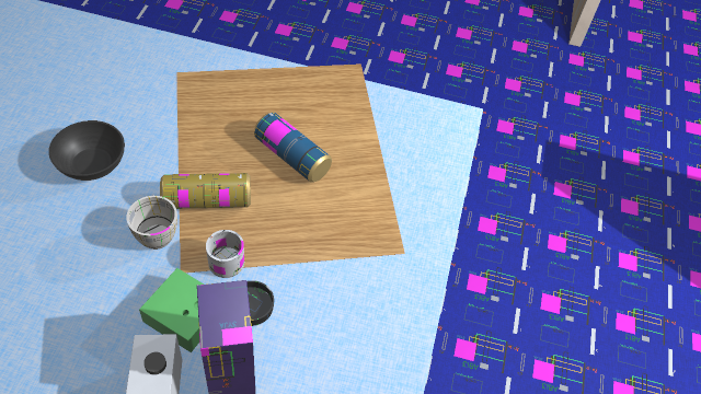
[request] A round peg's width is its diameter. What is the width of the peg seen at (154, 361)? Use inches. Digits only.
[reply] 1.0
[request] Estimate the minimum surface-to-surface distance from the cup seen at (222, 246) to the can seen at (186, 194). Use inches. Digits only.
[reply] 2.4
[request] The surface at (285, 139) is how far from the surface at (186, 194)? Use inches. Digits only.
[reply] 7.2
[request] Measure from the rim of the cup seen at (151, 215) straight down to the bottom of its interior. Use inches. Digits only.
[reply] 2.1
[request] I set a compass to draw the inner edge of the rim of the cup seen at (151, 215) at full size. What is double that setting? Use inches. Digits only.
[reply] 2.6
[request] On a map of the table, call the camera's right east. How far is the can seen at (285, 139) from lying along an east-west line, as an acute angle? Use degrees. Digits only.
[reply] 43
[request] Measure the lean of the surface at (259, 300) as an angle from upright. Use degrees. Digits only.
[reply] 90
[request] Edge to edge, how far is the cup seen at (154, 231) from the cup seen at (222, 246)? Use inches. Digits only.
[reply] 2.1
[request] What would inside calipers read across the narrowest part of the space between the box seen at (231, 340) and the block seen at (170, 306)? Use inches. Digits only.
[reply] 0.4
